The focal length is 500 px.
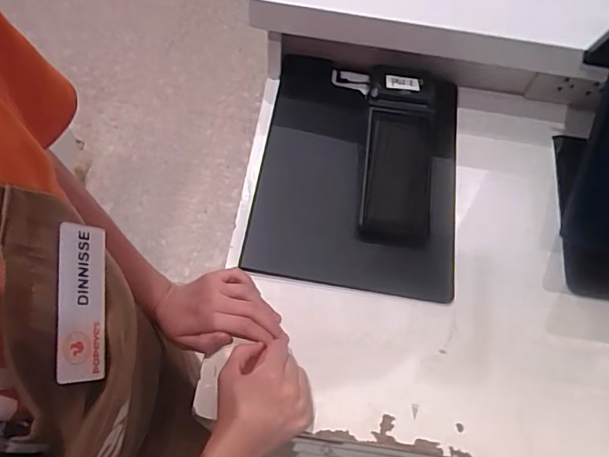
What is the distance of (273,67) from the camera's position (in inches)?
26.46

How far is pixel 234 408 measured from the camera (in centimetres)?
45.8

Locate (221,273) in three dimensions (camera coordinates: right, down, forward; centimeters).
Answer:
(-8.9, 4.9, 53.9)

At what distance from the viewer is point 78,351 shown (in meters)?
0.236

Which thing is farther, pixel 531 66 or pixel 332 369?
pixel 531 66

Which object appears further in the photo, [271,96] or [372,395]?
[271,96]

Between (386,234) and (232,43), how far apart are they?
1.364m

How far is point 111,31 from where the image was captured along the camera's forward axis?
5.785 ft

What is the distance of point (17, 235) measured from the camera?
0.725 feet

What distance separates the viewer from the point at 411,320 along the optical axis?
54.2cm

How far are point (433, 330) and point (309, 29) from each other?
14.28 inches

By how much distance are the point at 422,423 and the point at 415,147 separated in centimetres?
30.9

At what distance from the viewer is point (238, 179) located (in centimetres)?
154.9

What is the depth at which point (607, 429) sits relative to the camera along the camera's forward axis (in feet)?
1.665

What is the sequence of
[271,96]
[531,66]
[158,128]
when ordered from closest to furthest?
[531,66], [271,96], [158,128]

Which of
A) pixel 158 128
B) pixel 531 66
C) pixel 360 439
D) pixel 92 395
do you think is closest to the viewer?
pixel 92 395

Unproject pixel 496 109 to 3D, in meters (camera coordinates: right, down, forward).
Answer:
(0.272, -0.167, 0.711)

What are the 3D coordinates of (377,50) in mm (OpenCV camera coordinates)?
(86, -211, 598)

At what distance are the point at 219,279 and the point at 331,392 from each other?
0.164 metres

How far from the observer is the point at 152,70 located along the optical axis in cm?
168.8

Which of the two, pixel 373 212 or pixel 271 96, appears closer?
pixel 373 212

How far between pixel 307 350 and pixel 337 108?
12.29 inches

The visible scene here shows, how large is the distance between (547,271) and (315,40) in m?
0.381
